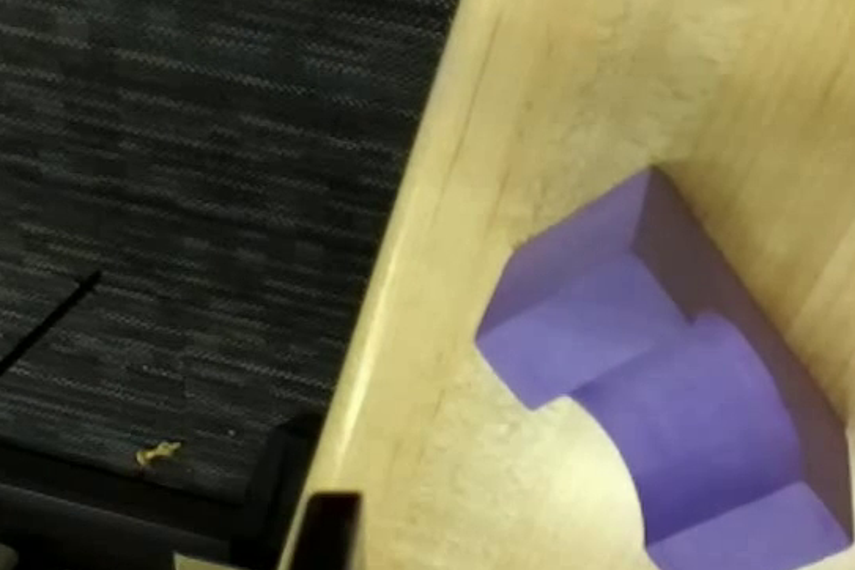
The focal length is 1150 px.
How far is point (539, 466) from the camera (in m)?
0.278
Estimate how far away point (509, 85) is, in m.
0.228
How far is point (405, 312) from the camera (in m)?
0.263
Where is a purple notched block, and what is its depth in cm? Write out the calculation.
Location: (629, 329)
Edges: (549, 230), (793, 568)
Apparent size = sqrt((793 - 549)^2 + (568 - 230)^2) = 417 px
Physical size: about 8.2 cm
Distance = focal length * physical size / apparent size = 1150 * 8.2 / 417 = 22.6 cm
